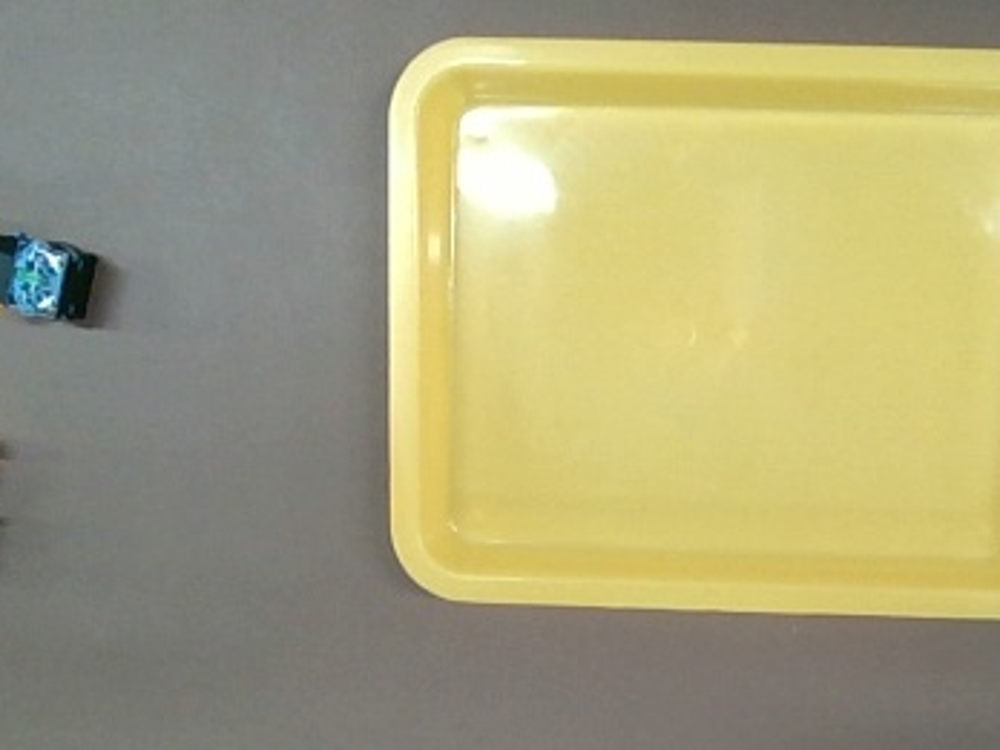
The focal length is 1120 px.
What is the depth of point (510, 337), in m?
0.554
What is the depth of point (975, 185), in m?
0.538
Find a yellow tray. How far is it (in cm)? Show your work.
Position in the image: (751, 331)
Opposite edges: (739, 610), (753, 44)
Apparent size = sqrt((753 - 739)^2 + (610 - 44)^2) = 566 px
Physical size: about 26.7 cm
Depth = focal length * physical size / apparent size = 1120 * 26.7 / 566 = 52.8 cm
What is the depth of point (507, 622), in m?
0.573
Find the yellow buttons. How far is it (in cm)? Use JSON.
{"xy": [4, 265], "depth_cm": 53.0}
